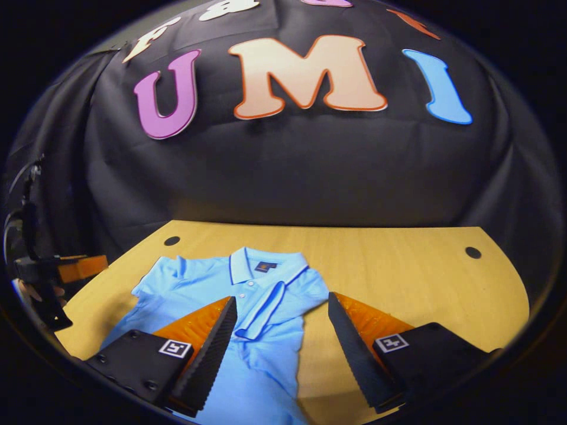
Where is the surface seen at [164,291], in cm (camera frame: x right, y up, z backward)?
(-23.7, -17.6, -28.9)

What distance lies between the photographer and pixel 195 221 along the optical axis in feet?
1.926

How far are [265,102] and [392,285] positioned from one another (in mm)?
500

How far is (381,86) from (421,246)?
439mm

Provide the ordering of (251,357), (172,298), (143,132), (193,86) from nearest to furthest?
(251,357), (172,298), (193,86), (143,132)

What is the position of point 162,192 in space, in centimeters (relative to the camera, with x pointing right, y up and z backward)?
(-38.3, 7.3, -50.8)

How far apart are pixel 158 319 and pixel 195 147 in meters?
0.457

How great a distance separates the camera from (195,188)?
1.658 feet

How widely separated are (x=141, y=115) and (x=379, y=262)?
0.753 m

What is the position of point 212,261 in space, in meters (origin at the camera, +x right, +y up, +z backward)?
(-0.157, -0.123, -0.386)

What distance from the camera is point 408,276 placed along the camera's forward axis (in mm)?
290

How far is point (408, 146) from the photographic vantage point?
0.345 meters

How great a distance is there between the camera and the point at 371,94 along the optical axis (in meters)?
0.307

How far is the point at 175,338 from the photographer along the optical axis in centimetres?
6.6

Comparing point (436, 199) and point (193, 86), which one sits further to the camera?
point (436, 199)

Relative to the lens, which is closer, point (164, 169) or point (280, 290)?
point (280, 290)

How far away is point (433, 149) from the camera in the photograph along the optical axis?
12.94 inches

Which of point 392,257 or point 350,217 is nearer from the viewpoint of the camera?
point 392,257

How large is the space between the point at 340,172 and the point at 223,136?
298 mm

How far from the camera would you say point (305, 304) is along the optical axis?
0.259 meters

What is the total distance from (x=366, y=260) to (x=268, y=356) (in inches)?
11.23

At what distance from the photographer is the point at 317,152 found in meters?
0.403

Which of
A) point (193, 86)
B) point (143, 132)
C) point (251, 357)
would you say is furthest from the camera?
point (143, 132)
